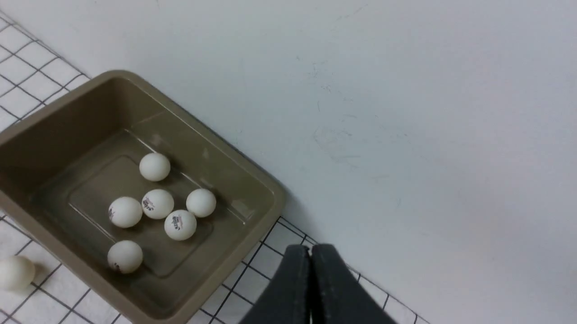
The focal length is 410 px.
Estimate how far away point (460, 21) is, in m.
0.261
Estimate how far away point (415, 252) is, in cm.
47.8
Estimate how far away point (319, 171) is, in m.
0.472
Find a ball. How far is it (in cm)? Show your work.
Pixel: (155, 163)
Edges: (154, 152), (154, 181)
Span in pixels = 181 - 152 = 29 px
Real span ~ 3.9 cm
Distance from the camera = focal length * real span / span in pixels = 410 * 3.9 / 29 = 55.1 cm
